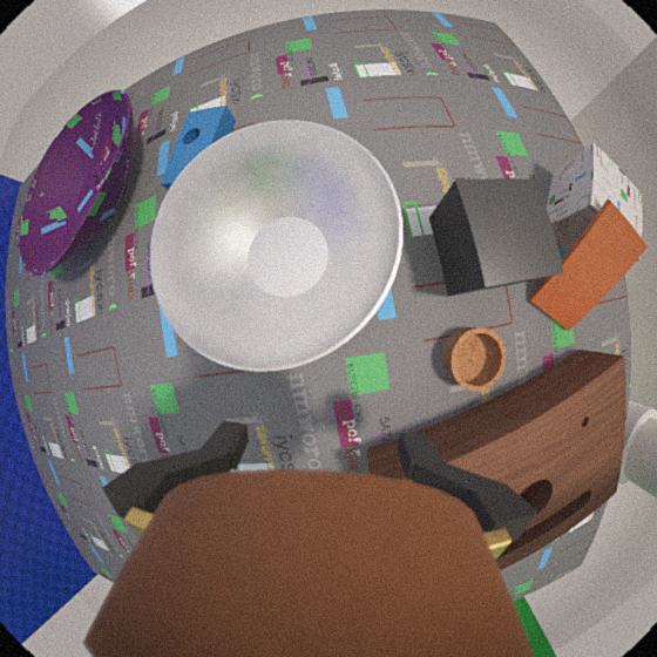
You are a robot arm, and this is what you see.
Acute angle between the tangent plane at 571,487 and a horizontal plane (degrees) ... 0
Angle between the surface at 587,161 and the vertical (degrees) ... 0
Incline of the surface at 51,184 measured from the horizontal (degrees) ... 51
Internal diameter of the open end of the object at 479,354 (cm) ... 3
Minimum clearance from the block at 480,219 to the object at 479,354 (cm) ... 2
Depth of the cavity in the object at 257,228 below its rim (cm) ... 6
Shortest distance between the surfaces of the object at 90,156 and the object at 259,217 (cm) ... 7
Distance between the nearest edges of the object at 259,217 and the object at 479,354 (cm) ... 6
